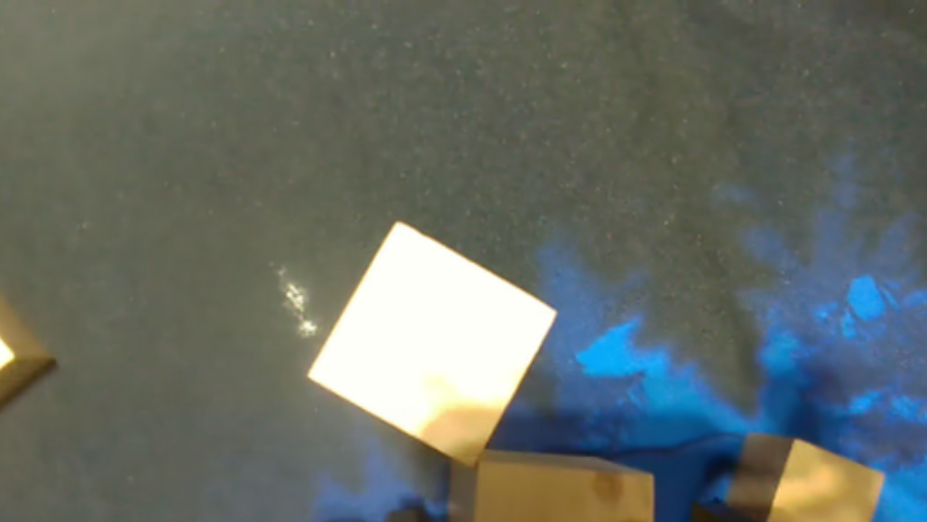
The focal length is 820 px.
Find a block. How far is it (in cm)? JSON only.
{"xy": [440, 328], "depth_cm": 21.8}
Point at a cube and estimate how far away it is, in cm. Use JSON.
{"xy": [549, 510], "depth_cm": 21.8}
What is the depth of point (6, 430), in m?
0.255
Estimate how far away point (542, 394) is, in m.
0.268
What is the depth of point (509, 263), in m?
0.270
